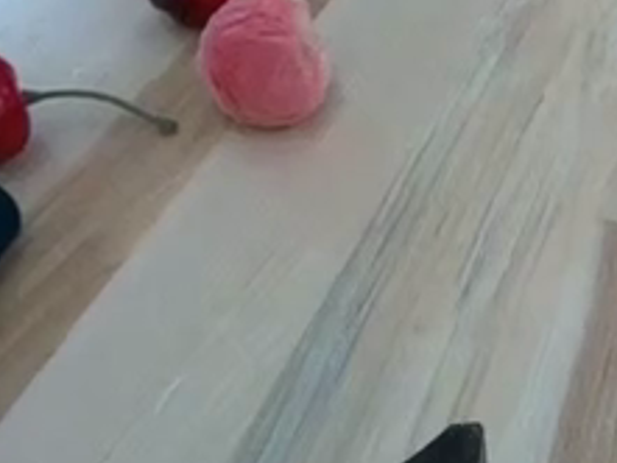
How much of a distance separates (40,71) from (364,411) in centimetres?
13.3

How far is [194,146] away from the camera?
221 mm

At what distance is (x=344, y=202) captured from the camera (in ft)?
0.656

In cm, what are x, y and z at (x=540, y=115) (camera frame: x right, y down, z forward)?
(5.4, -2.7, 20.8)

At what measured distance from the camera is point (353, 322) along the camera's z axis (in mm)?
178

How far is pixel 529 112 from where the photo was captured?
20.9 centimetres

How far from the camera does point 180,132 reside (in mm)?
224

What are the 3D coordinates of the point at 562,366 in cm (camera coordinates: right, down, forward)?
(4.7, 2.5, 16.2)

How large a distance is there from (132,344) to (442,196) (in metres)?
0.069

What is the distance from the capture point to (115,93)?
238 mm

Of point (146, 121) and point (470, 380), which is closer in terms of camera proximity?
point (470, 380)

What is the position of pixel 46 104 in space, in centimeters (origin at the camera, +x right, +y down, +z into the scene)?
(-6.0, -3.0, 23.9)

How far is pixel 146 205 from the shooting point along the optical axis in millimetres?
210

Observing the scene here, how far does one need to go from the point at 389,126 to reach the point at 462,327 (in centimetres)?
6.1

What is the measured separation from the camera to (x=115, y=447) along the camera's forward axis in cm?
16.9

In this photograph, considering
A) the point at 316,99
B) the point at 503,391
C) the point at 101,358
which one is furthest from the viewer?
the point at 316,99

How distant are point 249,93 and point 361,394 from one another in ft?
0.256

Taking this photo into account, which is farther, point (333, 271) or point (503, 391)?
point (333, 271)

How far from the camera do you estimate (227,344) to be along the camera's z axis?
0.591ft

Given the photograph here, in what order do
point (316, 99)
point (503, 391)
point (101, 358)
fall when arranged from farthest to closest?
1. point (316, 99)
2. point (101, 358)
3. point (503, 391)

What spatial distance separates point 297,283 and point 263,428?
0.033 m

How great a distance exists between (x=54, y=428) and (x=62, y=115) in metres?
0.088

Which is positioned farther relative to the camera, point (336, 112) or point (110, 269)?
point (336, 112)
